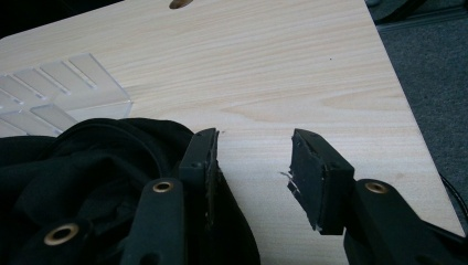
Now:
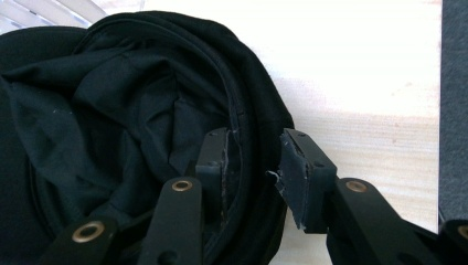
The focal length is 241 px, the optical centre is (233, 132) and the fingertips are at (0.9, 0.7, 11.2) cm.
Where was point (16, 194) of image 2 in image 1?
out of view
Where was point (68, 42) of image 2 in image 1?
[33, 150]
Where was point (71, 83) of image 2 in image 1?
[17, 192]
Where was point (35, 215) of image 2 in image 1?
out of view
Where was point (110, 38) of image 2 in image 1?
[77, 144]
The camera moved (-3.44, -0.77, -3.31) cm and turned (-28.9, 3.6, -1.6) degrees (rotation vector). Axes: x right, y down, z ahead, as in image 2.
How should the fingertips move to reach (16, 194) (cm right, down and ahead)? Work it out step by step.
Same point in image 1: out of view, so can't triangulate
Depth by eye ≈ 18.7 cm
Right of the camera ≈ -17.1 cm
Down from the camera ≈ 4.9 cm
From the fingertips = (right, down, depth) - fingertips = (-17.1, 4.9, 18.7) - (0.9, 0.7, 11.2) = (-18.0, 4.2, 7.5) cm
Between the fingers? no
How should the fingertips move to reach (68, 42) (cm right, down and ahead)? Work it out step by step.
Same point in image 1: (33, 150)
Lens distortion: small
With the camera's turn undone = (33, 150) rotated by (28.9, -3.6, 1.6) degrees = (-17, 11)
Shift in x = -17 - 68 = -85 px
Pixels from centre = -17 - 233 = -250 px
Depth = (focal length × move right - pixels from centre × move ahead) / shift = (241 × (-3.44) - (-250) × (-3.31)) / (-85) = (-829.04 - 827.5) / (-85) = -1656.54 / (-85) = 19.5 cm
Right of the camera ≈ -13.5 cm
Down from the camera ≈ -7.4 cm
From the fingertips = (right, down, depth) - fingertips = (-13.5, -7.4, 19.5) - (0.9, 0.7, 11.2) = (-14.4, -8.1, 8.3) cm
Between the fingers? no
